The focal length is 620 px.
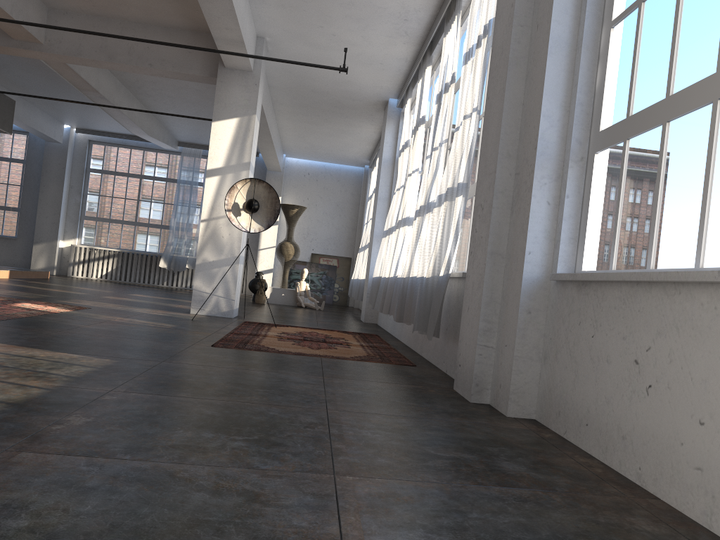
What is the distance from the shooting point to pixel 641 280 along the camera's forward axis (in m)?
2.59

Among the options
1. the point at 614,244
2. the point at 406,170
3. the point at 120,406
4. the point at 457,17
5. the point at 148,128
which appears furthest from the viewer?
the point at 148,128

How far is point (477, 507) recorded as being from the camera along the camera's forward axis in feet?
6.67

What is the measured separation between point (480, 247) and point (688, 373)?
6.75 ft

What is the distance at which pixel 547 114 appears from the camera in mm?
3672

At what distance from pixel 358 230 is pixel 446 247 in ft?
40.3

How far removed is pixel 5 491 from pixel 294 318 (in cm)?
828

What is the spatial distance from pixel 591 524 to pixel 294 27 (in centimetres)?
777

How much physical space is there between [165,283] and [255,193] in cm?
960

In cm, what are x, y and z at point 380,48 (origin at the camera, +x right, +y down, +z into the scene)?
(-8, -328, 867)

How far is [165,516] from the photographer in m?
1.68

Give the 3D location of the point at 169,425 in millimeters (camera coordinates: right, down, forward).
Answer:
(-910, 597, 2617)

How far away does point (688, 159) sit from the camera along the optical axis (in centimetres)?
262

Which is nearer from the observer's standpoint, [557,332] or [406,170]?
[557,332]

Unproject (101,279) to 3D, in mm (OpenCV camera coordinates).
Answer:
(-7646, -111, 16708)

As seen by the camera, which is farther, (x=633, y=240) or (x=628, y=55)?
(x=628, y=55)

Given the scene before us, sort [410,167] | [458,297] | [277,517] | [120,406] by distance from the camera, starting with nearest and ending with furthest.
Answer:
1. [277,517]
2. [120,406]
3. [458,297]
4. [410,167]

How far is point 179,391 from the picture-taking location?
10.9ft

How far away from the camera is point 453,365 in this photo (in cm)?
511

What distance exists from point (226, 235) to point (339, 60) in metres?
3.14

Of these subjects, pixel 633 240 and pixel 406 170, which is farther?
pixel 406 170

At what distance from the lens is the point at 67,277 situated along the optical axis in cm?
1593

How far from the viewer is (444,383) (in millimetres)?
4713
